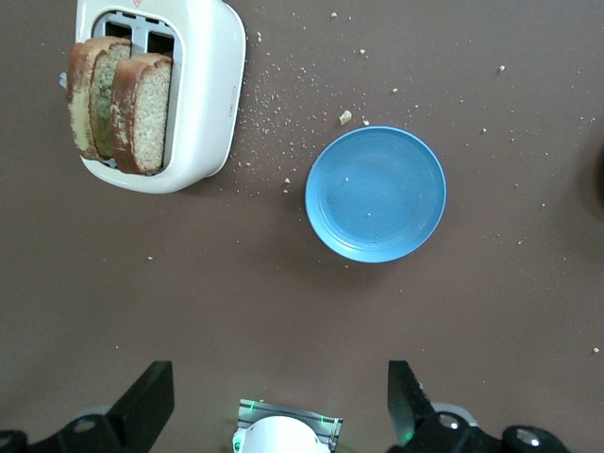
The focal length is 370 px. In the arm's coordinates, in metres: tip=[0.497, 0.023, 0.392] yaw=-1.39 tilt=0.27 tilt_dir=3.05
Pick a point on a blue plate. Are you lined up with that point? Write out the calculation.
Blue plate: pixel (376, 188)
Where the gripper would land: (317, 182)
Offset right in the image ≈ 0.084 m
Offset up in the image ≈ -0.011 m
Image right, in the arm's axes = (cos(yaw), sin(yaw)) = (cos(-1.39), sin(-1.39)) = (0.180, -0.984)
Image up, in the arm's axes = (-sin(yaw), cos(yaw)) = (0.984, 0.180)
Move = offset right × image right + offset up × image up = 0.084 × (0.180, -0.984) + (-0.011) × (0.984, 0.180) = (0.004, -0.085) m
Goal = tip + move = (0.497, 0.023) + (0.004, -0.085) = (0.501, -0.062) m
Distance to move = √(0.004² + (-0.085)²) = 0.085 m
Lined up (within 0.02 m)? 0.085 ≥ 0.02, so no
